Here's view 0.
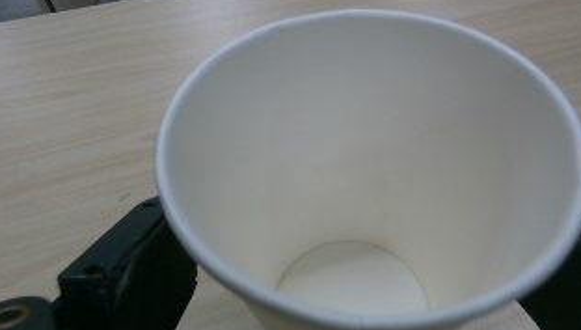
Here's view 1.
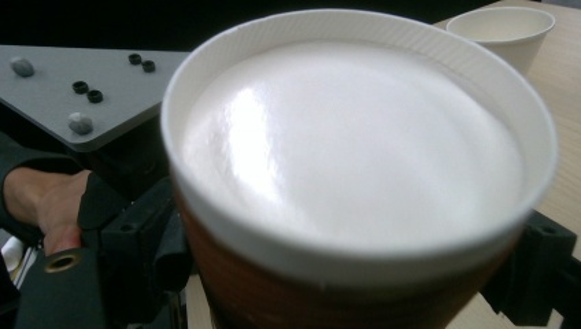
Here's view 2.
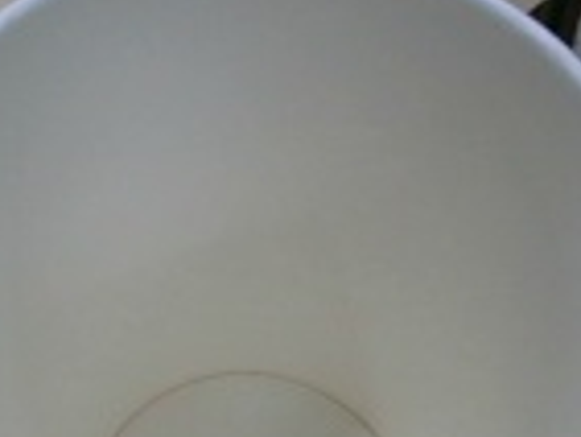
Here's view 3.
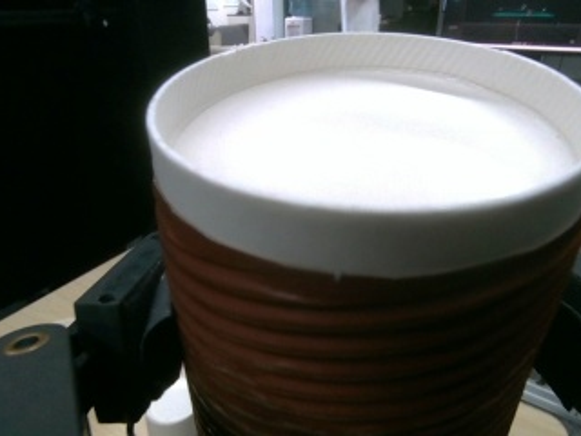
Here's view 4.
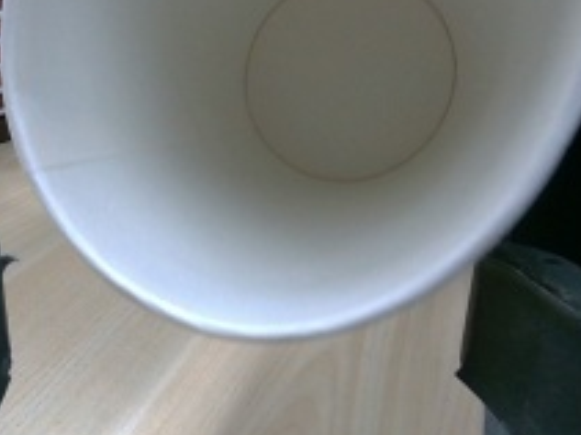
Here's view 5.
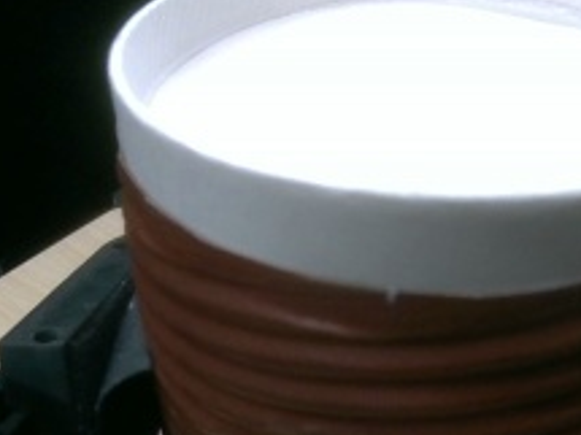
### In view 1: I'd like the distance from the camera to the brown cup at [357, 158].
6.0 cm

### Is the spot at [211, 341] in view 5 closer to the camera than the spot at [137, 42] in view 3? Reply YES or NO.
YES

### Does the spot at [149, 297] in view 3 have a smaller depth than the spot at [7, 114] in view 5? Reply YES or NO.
YES

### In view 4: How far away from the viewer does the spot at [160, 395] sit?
20.5 cm

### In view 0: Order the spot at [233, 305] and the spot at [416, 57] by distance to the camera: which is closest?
the spot at [416, 57]

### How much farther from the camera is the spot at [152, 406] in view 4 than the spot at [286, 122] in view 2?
9.9 cm

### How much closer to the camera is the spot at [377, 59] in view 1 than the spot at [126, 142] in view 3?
112.2 cm

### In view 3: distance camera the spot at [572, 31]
155.1 cm

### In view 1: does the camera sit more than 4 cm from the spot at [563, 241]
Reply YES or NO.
YES

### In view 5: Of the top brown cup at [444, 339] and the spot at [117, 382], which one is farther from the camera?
the spot at [117, 382]

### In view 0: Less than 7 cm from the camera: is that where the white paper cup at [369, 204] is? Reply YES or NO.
NO

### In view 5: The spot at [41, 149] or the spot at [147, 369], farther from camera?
the spot at [41, 149]

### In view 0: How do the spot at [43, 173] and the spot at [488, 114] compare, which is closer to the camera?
the spot at [488, 114]

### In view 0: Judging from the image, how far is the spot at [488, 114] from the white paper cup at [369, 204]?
5.7 cm

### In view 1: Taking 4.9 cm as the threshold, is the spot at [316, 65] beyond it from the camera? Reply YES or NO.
YES

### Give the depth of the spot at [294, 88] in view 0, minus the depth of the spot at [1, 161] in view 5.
-91.0 cm

